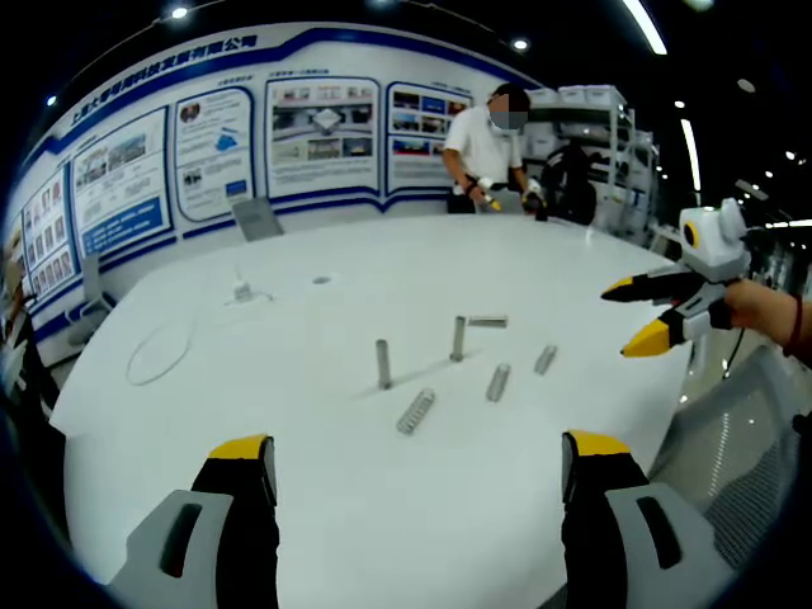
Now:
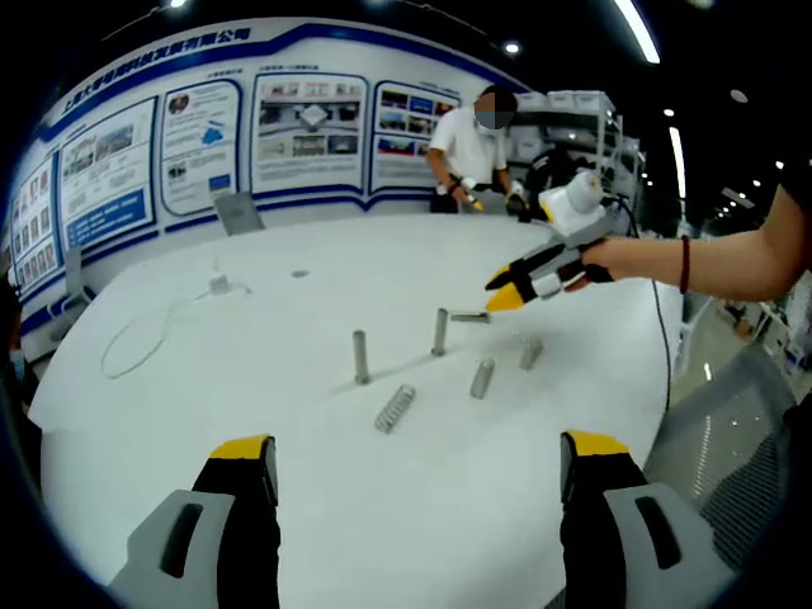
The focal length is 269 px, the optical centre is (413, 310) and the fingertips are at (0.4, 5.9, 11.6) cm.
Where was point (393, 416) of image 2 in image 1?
[414, 420]
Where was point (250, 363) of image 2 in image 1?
[275, 370]
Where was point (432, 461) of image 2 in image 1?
[449, 461]
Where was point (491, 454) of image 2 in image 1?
[505, 455]
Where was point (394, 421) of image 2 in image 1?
[415, 424]
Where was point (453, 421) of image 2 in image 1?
[470, 424]
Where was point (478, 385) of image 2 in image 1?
[495, 388]
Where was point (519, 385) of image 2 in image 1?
[534, 388]
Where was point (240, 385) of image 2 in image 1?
[265, 391]
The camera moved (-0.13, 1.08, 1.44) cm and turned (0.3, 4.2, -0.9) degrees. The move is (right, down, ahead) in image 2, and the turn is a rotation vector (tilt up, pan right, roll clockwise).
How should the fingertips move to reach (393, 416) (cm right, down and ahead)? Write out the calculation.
Same point in image 1: (414, 420)
Lens distortion: small
Corrected for the turn = (414, 420) rotated by (-0.3, -4.2, 0.9) degrees = (392, 422)
Disparity in y = 422 - 416 = 6 px, too small to triangulate
Estimated depth ~ 22.5 cm
Right of the camera ~ -1.7 cm
Down from the camera ~ 9.4 cm
Offset = (right, down, depth) - fingertips = (-1.7, 9.4, 22.5) - (0.4, 5.9, 11.6) = (-2.1, 3.5, 10.9) cm
Between the fingers? no
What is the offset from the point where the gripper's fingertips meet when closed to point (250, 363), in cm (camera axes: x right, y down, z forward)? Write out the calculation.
Same point in image 1: (275, 370)
Lens distortion: too large to triangulate
Estimated depth ~ 27.3 cm
Right of the camera ~ -19.3 cm
Down from the camera ~ 6.2 cm
Offset = (right, down, depth) - fingertips = (-19.3, 6.2, 27.3) - (0.4, 5.9, 11.6) = (-19.7, 0.3, 15.7) cm
Between the fingers? no
